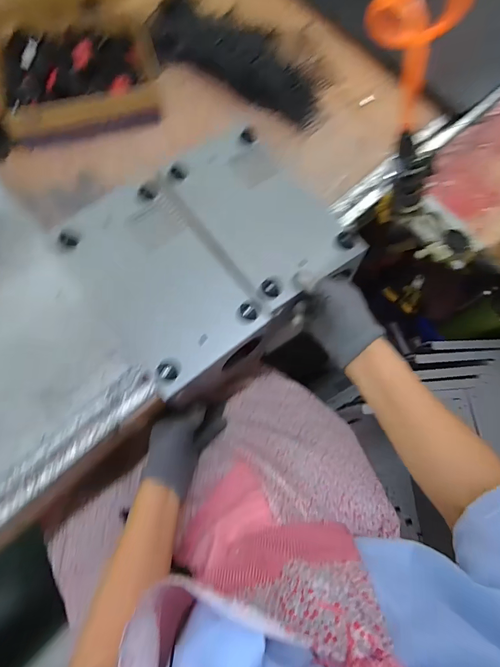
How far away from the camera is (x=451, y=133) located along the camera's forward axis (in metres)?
0.560

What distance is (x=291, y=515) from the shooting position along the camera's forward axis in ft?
1.401

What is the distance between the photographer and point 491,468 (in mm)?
336

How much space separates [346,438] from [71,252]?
0.455 m

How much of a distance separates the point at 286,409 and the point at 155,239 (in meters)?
0.310

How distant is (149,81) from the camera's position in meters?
0.531

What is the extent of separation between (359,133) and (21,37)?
1.673ft

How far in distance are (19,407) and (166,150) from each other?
1.363 ft

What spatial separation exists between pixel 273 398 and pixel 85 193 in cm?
41.2

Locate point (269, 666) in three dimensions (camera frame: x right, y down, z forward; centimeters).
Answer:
(1.1, 19.2, 20.7)

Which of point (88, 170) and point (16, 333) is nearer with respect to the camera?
point (16, 333)

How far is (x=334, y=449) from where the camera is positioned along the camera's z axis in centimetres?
49.6

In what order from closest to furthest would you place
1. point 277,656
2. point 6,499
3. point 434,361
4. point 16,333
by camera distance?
point 277,656, point 6,499, point 16,333, point 434,361

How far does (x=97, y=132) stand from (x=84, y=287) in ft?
0.785

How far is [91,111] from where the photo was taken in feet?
1.666

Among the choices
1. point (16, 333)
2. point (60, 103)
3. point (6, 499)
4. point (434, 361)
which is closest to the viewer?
point (6, 499)

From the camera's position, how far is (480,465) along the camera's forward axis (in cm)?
33.8

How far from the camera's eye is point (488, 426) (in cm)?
58.6

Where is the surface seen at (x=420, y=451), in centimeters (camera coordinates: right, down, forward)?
(17.2, 11.9, 36.2)

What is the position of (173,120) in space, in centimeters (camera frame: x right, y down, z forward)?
(-11.7, -32.6, 54.8)

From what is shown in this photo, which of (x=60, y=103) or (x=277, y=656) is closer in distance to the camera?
(x=277, y=656)

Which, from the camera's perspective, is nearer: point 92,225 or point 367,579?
point 367,579

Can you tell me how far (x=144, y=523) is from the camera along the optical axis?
0.400m
